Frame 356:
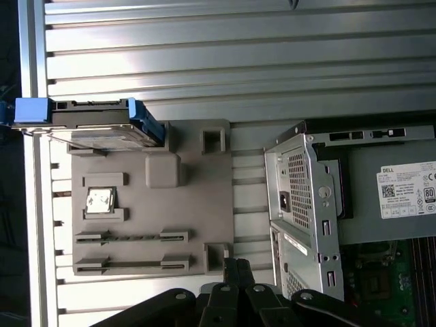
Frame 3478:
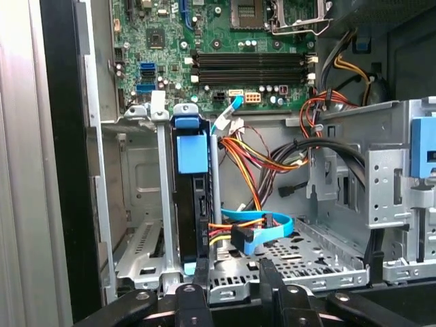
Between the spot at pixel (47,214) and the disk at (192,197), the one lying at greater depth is the spot at pixel (47,214).
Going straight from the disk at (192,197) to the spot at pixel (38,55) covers 27.5 cm.
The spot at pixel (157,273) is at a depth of 19.9 cm.
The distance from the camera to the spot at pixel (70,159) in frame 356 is 37.4 cm.
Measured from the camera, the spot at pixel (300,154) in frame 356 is 26.4 cm away.
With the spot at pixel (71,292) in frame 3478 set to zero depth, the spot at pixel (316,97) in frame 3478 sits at 14.5 cm.
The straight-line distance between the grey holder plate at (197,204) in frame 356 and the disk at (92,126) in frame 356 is 18.5 cm.
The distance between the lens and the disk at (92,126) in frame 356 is 22.1 cm.
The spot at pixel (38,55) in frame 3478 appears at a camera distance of 31.6 cm.
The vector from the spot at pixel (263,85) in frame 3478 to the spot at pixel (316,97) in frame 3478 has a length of 6.4 cm.
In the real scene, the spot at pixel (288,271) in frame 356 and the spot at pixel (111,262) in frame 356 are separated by 23.3 cm, point to point.
